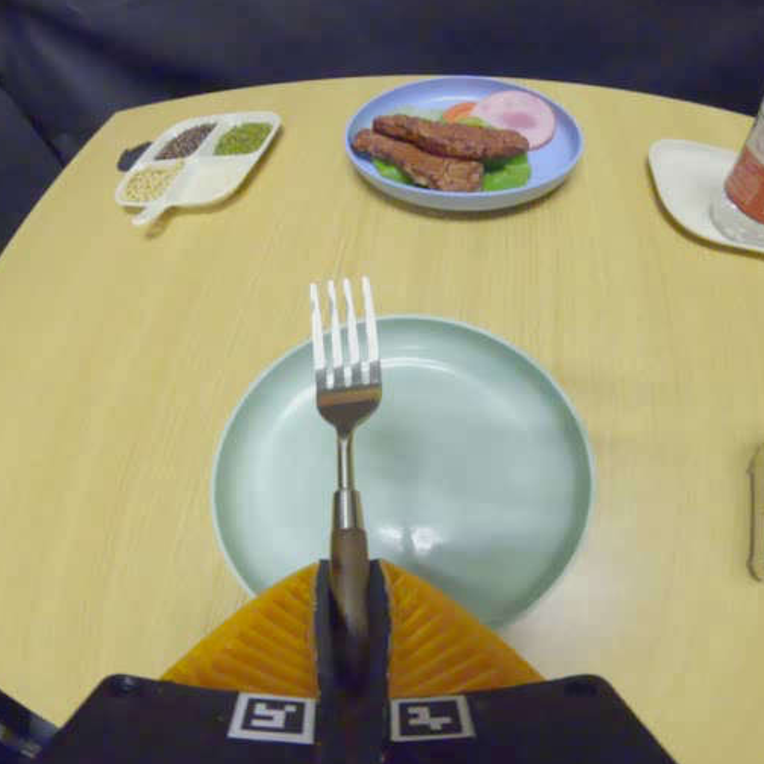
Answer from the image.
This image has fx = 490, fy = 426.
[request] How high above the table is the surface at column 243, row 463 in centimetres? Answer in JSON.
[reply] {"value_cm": 1.5}
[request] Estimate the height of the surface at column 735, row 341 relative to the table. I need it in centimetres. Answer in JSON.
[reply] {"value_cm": 0.0}
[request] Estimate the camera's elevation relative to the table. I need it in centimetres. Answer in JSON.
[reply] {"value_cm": 27.3}
